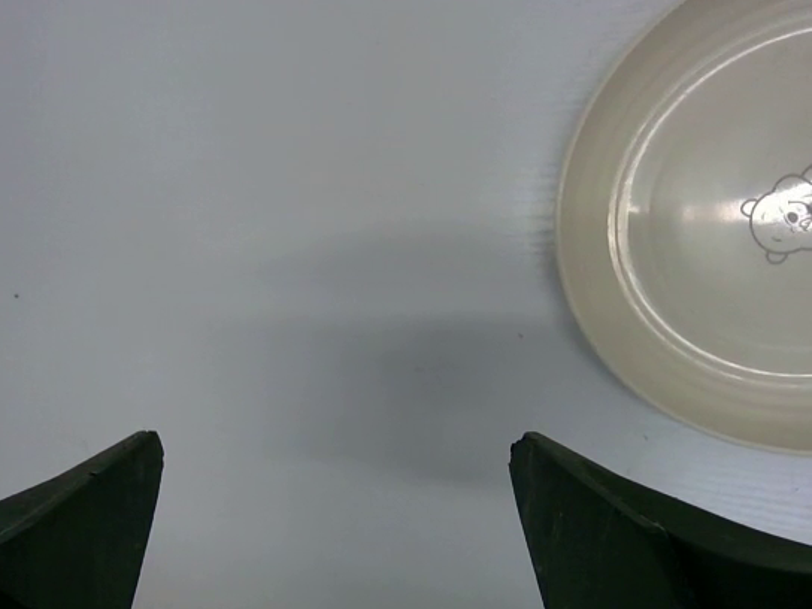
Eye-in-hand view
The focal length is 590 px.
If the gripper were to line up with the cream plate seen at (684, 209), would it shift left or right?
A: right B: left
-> A
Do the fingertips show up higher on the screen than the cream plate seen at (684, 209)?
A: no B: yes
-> A
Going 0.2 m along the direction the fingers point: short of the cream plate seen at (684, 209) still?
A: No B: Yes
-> A
